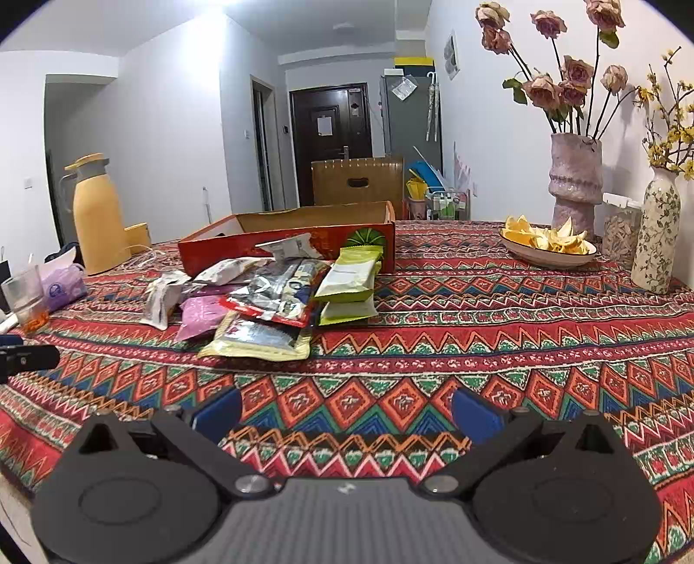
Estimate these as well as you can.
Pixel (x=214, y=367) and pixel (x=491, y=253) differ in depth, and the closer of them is pixel (x=214, y=367).
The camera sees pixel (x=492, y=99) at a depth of 122.7 centimetres.
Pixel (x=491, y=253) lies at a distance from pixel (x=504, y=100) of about 114.2 centimetres.
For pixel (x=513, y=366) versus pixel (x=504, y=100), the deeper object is pixel (x=504, y=100).
